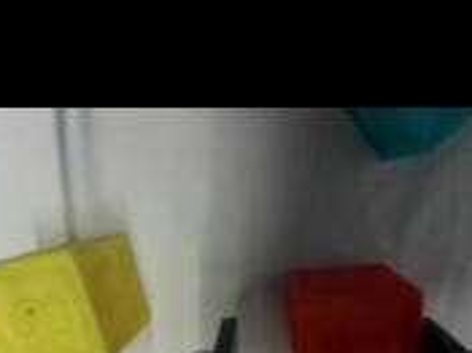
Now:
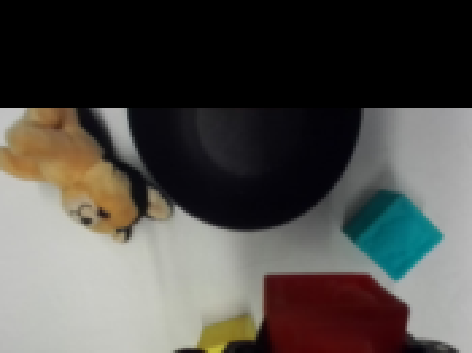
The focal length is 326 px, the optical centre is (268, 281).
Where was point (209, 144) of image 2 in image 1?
out of view
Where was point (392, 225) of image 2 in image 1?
out of view
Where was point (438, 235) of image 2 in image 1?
out of view
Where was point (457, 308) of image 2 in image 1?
out of view
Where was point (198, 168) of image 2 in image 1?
out of view
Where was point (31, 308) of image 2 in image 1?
out of view
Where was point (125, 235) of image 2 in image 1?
out of view
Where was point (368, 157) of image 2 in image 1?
out of view
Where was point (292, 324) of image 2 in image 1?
moved
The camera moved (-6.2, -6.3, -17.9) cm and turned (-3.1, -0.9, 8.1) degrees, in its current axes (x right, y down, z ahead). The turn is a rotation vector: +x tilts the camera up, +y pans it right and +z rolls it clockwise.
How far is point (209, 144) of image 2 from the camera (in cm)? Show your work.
Same point in image 1: out of view, so can't triangulate
Estimated depth ≈ 30.6 cm
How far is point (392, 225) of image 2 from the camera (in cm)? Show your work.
Same point in image 1: out of view, so can't triangulate
Estimated depth ≈ 27.9 cm
